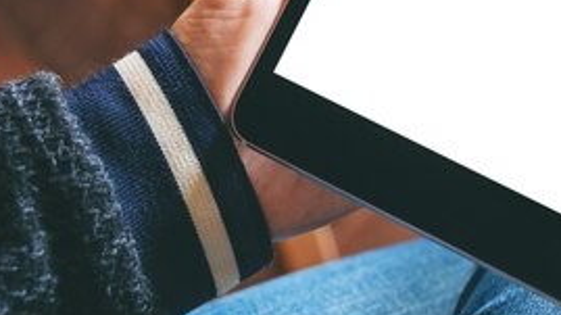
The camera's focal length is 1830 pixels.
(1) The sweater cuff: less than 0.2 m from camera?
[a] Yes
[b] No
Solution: b
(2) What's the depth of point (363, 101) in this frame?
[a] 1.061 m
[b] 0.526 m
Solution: b
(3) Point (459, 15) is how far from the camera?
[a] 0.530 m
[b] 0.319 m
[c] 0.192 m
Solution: a
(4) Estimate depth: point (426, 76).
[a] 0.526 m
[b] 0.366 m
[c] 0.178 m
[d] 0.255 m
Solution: a
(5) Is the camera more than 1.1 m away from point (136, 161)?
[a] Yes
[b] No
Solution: b
